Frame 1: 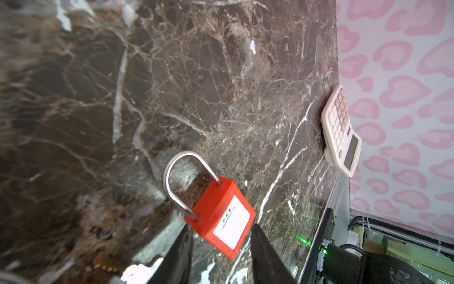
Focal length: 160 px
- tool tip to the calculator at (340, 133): 330 mm
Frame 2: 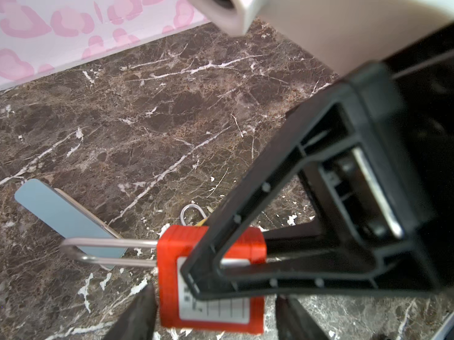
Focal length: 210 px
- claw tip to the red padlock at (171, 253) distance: 29 mm
